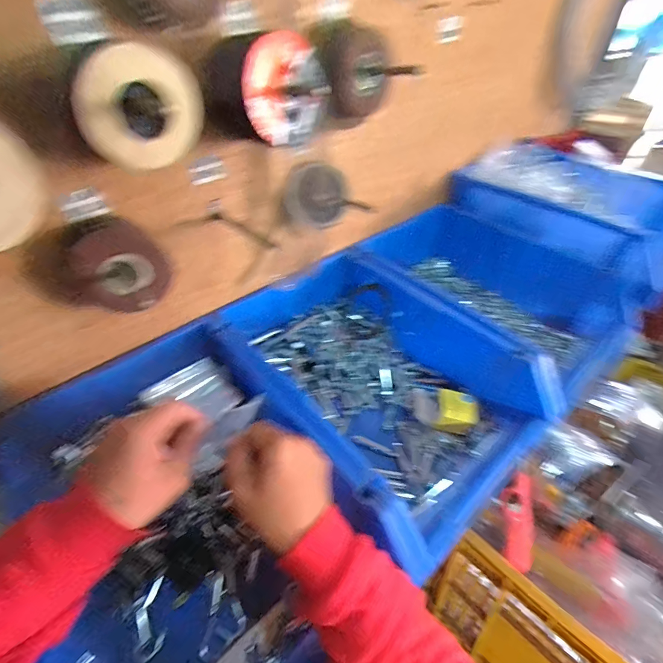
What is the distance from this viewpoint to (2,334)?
396mm

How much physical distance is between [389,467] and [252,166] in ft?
1.54

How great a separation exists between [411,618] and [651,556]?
0.62 metres

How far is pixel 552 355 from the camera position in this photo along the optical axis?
67.6 cm

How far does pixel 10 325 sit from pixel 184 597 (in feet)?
1.23

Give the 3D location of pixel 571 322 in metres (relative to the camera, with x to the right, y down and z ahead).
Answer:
(0.476, -0.019, 0.692)

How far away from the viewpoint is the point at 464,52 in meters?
0.70

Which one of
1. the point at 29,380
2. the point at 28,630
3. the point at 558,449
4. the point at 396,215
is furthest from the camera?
the point at 396,215

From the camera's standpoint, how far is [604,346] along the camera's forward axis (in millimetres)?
650

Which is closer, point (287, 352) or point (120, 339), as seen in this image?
point (120, 339)

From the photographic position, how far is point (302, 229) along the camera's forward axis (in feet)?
1.82

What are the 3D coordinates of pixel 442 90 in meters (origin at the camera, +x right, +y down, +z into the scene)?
(0.222, -0.481, 0.696)

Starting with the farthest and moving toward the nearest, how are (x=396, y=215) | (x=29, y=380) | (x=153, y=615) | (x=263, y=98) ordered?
1. (x=396, y=215)
2. (x=29, y=380)
3. (x=153, y=615)
4. (x=263, y=98)

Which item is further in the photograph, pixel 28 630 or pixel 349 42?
pixel 349 42

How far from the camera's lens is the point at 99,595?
1.325 ft

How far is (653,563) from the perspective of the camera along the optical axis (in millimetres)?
610

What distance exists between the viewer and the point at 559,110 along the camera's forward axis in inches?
34.73

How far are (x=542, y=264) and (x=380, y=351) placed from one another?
388 mm

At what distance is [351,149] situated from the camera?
1.894 ft

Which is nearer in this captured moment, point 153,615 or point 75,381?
point 153,615

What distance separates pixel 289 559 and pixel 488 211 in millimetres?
727

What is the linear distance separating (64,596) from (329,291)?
526 mm

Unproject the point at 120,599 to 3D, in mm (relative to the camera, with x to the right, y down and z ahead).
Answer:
(-246, 312, 408)
